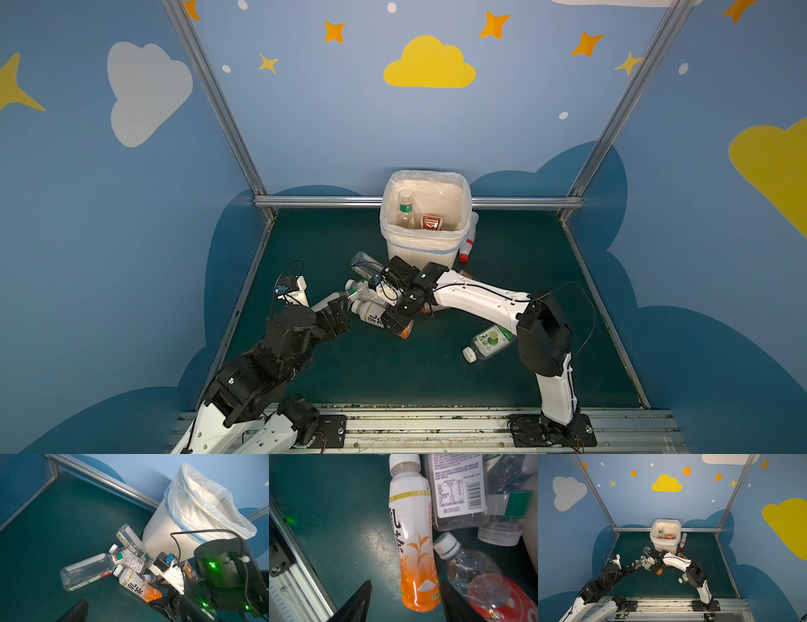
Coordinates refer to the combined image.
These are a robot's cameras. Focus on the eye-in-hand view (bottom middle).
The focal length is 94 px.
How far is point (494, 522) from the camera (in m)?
0.113
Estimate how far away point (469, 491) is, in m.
0.108
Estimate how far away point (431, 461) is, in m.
0.111
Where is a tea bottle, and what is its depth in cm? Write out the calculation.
Position in the image: (414, 541)
Endpoints: (394, 534), (431, 530)
Size in the image = √((431 - 394)² + (534 - 530)²) = 37 px
Actual size ≈ 4.5 cm
Distance from the camera = focal length · actual size / size in the image = 94 · 4.5 / 37 = 11.4 cm
